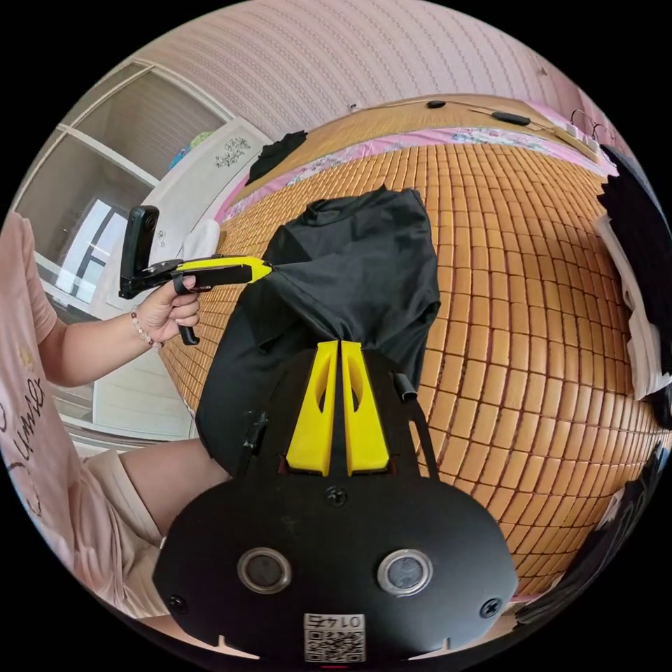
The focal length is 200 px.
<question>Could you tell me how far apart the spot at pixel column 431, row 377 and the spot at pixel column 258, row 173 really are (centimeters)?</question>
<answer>134.9 centimeters or so.</answer>
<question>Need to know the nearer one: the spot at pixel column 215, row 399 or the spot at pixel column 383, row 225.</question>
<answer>The spot at pixel column 383, row 225, I think.</answer>
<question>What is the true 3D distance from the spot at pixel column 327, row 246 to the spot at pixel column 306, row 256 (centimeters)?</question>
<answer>Somewhere around 4.0 centimeters.</answer>
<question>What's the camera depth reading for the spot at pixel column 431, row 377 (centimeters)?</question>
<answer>I'd say 17.5 centimeters.</answer>
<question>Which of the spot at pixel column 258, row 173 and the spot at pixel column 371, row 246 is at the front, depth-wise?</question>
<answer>That's the spot at pixel column 371, row 246.</answer>
